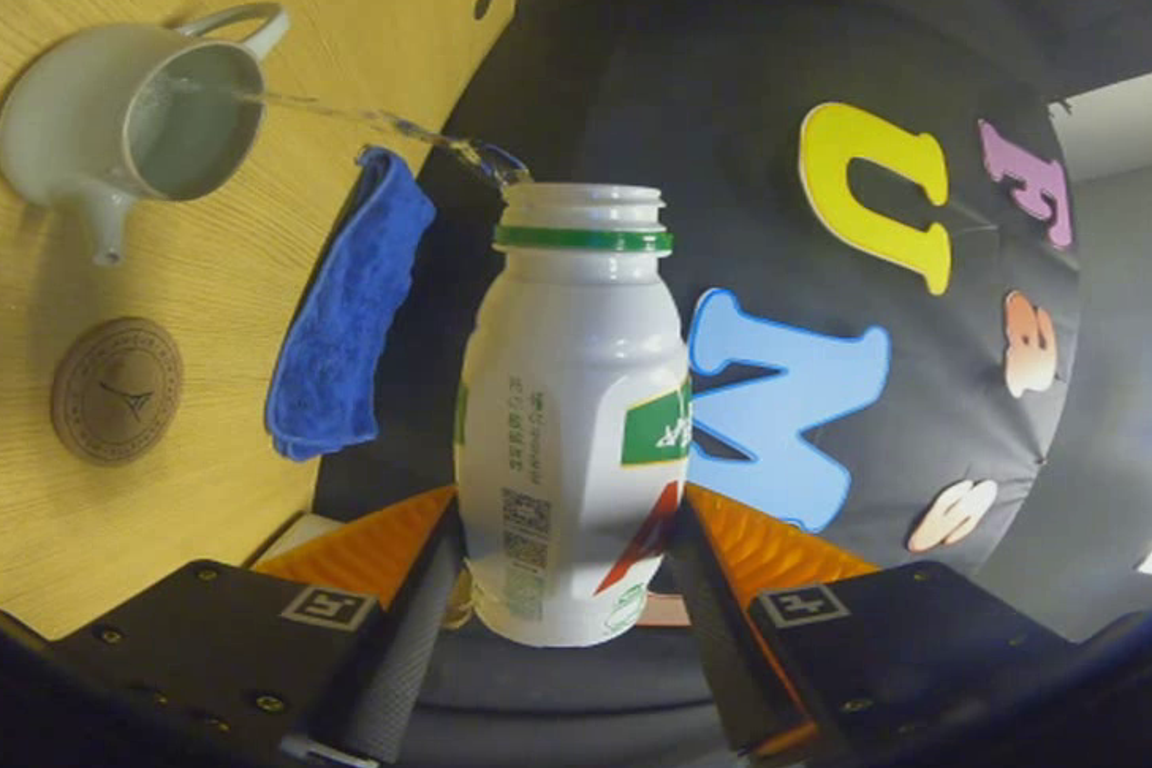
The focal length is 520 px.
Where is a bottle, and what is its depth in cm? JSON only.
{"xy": [578, 388], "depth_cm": 10.1}
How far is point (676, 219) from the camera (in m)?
0.55
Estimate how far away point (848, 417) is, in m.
0.54
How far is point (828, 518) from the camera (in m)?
0.55
